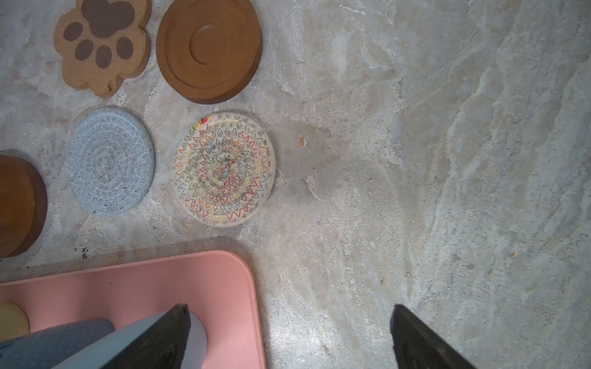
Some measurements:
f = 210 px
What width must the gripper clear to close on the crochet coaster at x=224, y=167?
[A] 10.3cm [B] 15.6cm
[A] 10.3cm

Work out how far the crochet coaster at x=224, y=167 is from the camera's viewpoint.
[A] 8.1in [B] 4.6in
[A] 8.1in

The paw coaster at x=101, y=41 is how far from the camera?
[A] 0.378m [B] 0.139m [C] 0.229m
[C] 0.229m

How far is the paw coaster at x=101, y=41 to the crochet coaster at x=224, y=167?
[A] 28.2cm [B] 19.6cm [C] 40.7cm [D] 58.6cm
[B] 19.6cm

